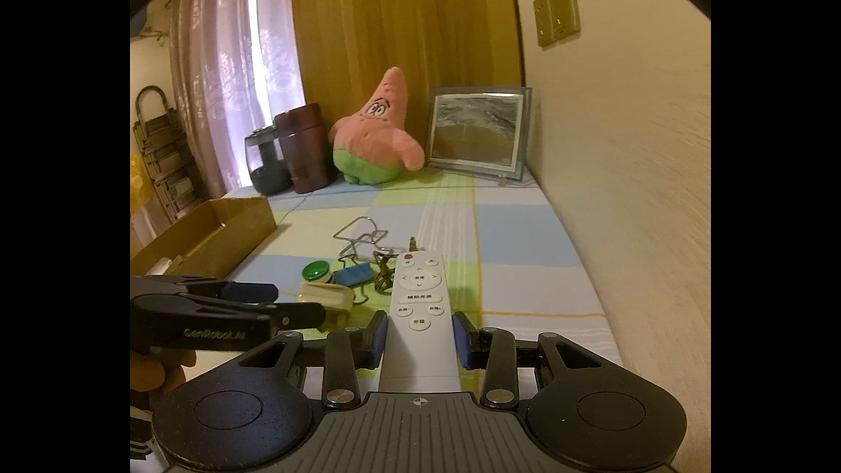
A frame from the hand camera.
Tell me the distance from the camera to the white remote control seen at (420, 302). 146 mm.
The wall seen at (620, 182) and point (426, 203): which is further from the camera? Point (426, 203).
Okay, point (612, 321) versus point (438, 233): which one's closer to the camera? Point (612, 321).
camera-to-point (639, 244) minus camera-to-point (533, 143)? -332 mm.
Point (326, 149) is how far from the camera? 570 mm.
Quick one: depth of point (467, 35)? 449 mm.
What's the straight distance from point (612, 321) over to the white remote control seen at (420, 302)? 179 mm.
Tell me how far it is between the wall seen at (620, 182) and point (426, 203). 296 mm.
